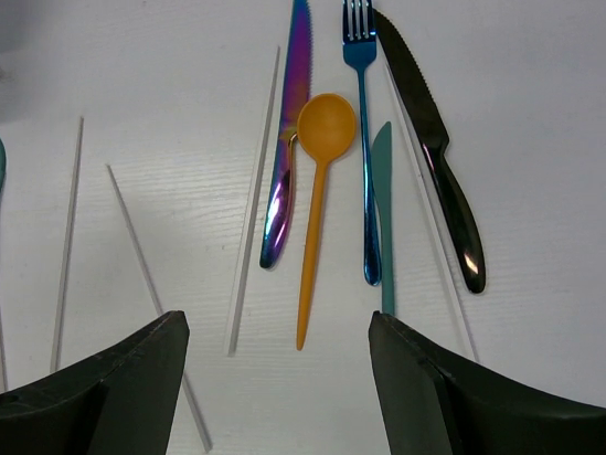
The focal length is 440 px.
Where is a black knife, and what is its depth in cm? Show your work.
Position in the image: (423, 110)
Edges: (389, 20), (484, 285)
Span in the image = sqrt((484 - 389)**2 + (285 - 20)**2) = 282 px
Actual span ~ 19.6 cm
Depth = focal length * actual span / span in the image = 440 * 19.6 / 282 = 30.6 cm
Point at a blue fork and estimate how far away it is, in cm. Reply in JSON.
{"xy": [359, 22], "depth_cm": 31.0}
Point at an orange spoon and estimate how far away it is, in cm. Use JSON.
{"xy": [327, 118], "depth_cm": 30.0}
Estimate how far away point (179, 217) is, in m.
0.33
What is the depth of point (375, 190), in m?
0.30
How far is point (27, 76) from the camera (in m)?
0.37
